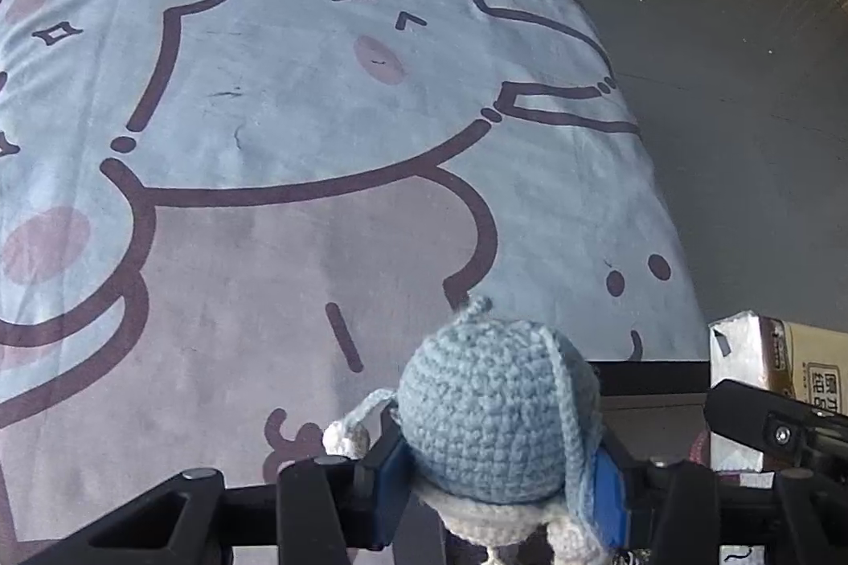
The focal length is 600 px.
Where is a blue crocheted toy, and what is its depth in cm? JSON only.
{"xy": [493, 421], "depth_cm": 12.0}
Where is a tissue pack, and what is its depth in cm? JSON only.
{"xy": [790, 365], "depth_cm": 18.1}
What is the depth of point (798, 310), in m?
0.72
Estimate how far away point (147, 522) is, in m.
0.08
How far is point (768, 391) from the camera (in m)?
0.17
